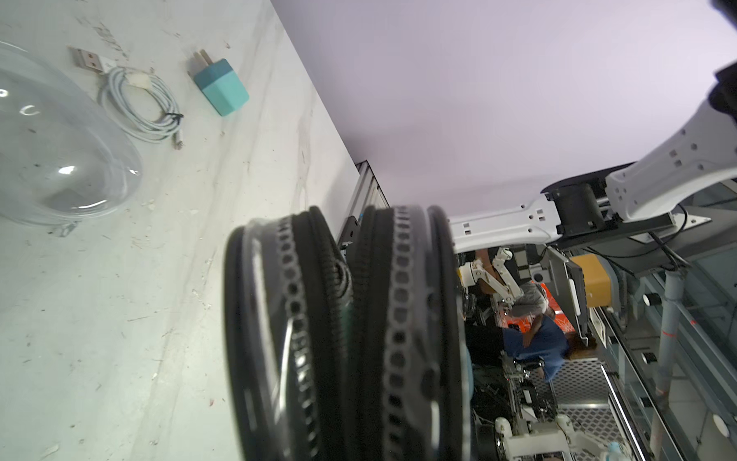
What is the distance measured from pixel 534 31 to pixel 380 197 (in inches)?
17.47

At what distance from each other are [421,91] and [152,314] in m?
0.593

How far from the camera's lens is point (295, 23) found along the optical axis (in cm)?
56.8

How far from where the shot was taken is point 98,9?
0.240 metres

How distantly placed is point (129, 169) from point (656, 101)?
0.849 m

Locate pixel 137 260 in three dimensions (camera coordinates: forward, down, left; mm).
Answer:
(218, 22, 182)

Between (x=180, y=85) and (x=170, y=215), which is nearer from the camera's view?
(x=170, y=215)

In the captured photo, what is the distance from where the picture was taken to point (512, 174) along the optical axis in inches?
27.17

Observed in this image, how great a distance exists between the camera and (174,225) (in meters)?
0.250

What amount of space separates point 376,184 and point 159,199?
1.807 feet

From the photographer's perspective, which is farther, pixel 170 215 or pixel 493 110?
pixel 493 110

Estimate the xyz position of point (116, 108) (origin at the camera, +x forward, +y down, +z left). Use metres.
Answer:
(0.233, -0.096, 0.211)

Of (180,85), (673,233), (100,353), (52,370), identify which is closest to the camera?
(52,370)

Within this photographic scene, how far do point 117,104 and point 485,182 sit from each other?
70.2cm

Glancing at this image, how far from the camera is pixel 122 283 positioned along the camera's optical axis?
0.673 feet

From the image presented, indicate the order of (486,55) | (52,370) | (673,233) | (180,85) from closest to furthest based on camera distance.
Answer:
(52,370) → (180,85) → (486,55) → (673,233)

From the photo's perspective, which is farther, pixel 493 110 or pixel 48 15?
pixel 493 110

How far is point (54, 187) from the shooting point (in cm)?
18.5

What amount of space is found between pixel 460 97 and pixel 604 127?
1.018 ft

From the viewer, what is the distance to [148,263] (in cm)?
22.4

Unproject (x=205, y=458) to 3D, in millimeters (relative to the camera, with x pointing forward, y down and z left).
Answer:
(223, 174, 133)

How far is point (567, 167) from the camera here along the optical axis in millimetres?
660

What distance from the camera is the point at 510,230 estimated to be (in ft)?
1.312
